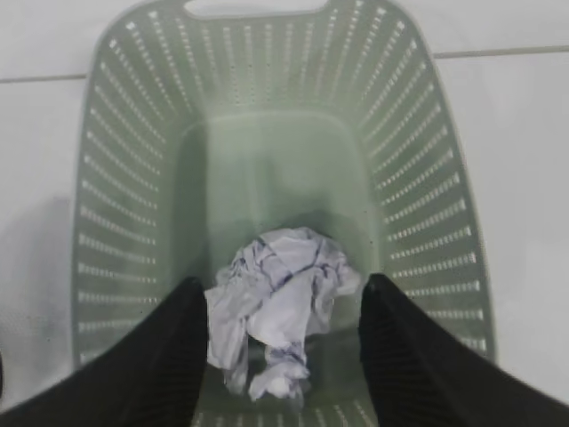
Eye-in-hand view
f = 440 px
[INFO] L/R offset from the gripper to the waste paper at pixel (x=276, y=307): left by 2 mm
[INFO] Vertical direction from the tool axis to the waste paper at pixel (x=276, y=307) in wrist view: down
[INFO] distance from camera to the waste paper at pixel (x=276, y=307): 201 mm
